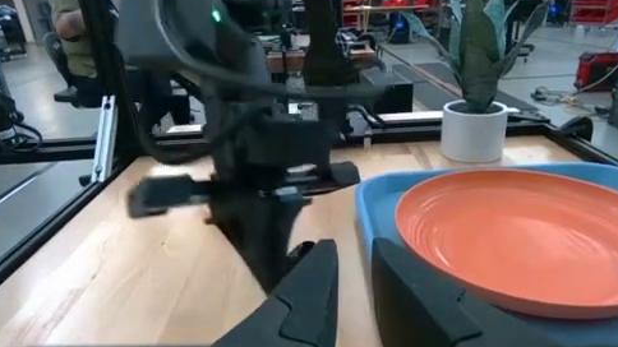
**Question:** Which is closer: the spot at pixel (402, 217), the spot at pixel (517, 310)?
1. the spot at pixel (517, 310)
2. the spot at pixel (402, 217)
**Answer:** 1.

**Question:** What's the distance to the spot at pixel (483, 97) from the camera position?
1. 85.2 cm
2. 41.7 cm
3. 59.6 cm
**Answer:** 3.

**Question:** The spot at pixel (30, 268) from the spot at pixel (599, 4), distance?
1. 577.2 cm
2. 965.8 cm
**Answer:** 1.

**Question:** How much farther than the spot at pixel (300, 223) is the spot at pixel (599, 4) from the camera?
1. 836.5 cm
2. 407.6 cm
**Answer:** 2.

